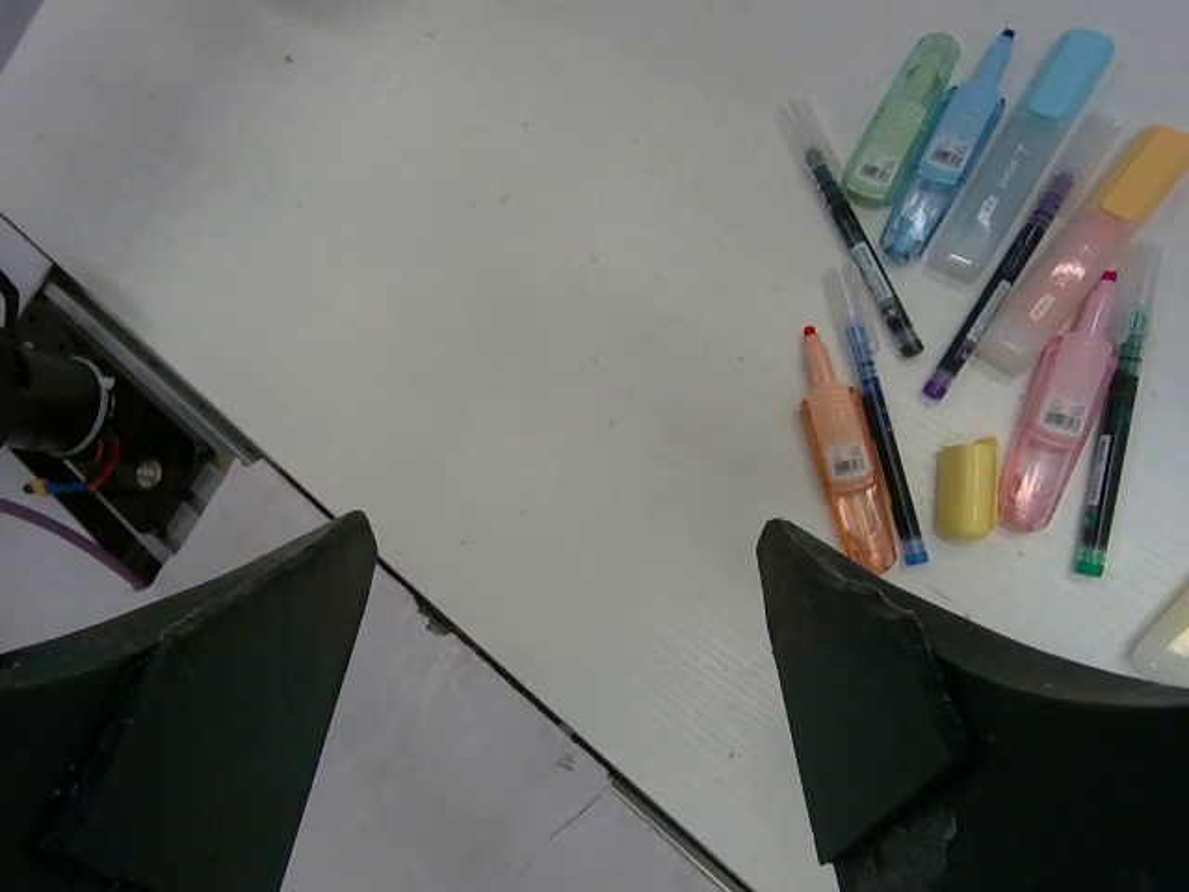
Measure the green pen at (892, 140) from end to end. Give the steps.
Actual span ~ 9.0 cm
Endpoints: (860, 201), (948, 35)
Apparent span = sqrt((948 - 860)**2 + (201 - 35)**2) = 188 px
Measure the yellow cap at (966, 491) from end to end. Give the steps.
Actual span ~ 4.0 cm
Endpoints: (966, 445), (966, 539)
Apparent span = 539 - 445 = 94 px
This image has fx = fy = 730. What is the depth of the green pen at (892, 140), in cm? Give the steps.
Distance from the camera = focal length * actual span / apparent span = 730 * 9.0 / 188 = 34.9 cm
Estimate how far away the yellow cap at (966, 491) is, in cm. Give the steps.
Distance from the camera = focal length * actual span / apparent span = 730 * 4.0 / 94 = 31.1 cm
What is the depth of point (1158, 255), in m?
0.303
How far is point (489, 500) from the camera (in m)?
0.388
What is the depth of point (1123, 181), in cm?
30.2
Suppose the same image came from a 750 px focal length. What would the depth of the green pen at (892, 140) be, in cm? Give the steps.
Distance from the camera = focal length * actual span / apparent span = 750 * 9.0 / 188 = 35.9 cm
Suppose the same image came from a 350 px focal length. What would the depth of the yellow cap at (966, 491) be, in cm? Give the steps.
Distance from the camera = focal length * actual span / apparent span = 350 * 4.0 / 94 = 14.9 cm
